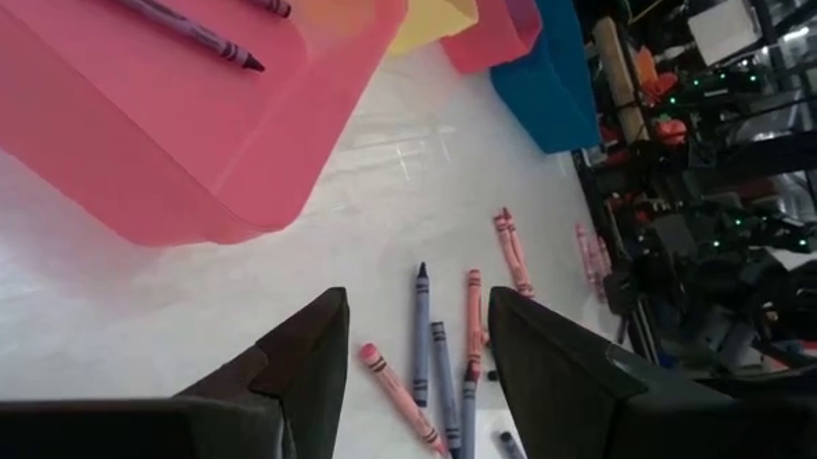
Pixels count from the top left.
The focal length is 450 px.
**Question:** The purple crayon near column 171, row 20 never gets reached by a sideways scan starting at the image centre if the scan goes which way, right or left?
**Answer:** right

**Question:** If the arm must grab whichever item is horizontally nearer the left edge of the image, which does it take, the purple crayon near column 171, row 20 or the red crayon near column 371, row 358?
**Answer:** the purple crayon

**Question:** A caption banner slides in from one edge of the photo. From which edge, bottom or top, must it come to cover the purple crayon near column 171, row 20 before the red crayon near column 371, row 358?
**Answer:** top

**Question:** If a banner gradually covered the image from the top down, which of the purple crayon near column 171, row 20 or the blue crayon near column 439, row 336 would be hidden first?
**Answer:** the purple crayon

